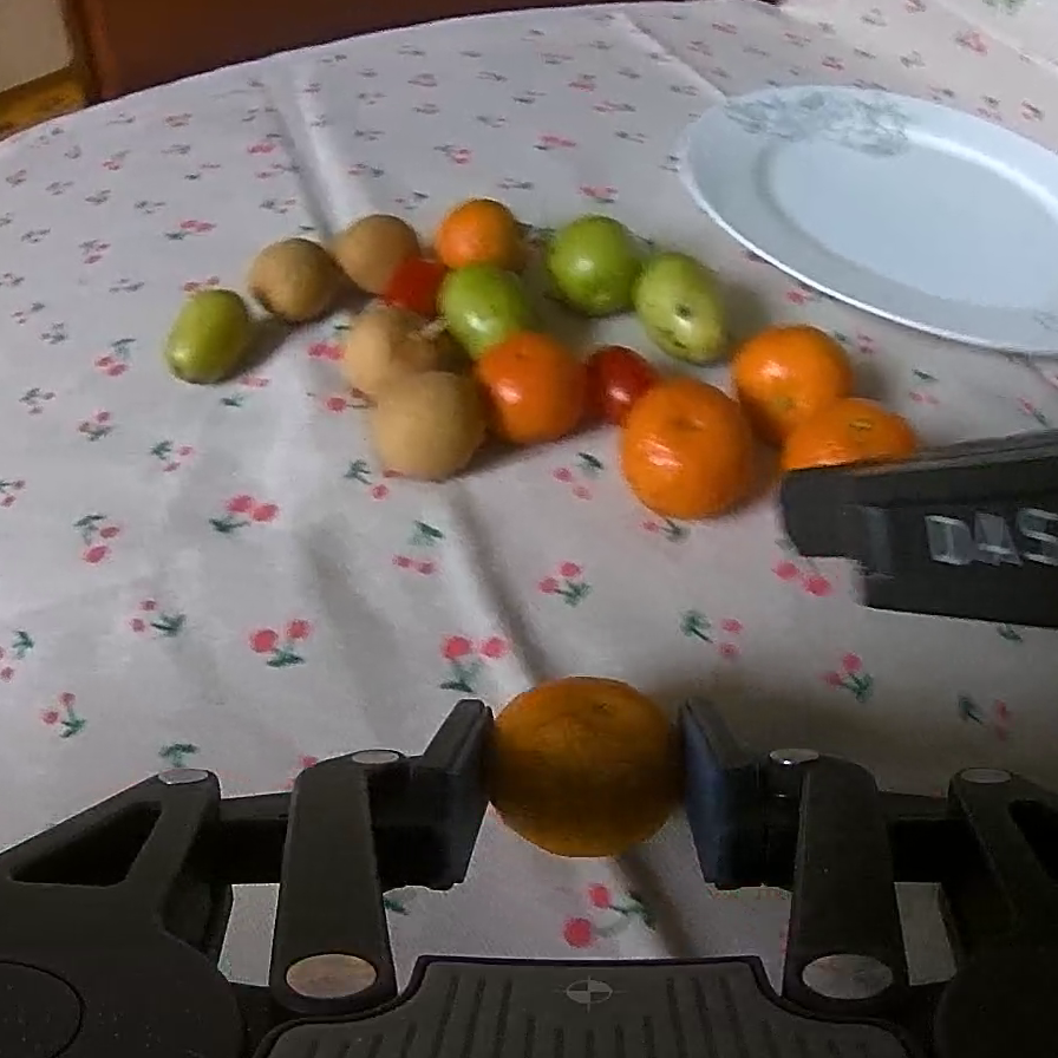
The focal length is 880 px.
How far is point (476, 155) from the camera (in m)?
0.348
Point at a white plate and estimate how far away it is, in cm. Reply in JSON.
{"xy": [947, 226], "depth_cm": 32.5}
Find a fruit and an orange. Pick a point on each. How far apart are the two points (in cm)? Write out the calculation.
Fruit: at (528, 376), depth ≈ 22.6 cm
Orange: at (580, 753), depth ≈ 13.1 cm
Offset in the image plane ≈ 7.3 cm
Depth offset = 22.6 − 13.1 = 9.5 cm
Total distance = √(offset in the image plane² + depth offset²) = √(7.3² + 9.5²) = 12.0 cm
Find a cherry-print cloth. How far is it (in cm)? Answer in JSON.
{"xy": [43, 573], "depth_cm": 20.2}
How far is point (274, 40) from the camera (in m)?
0.414
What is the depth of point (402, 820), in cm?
10.1
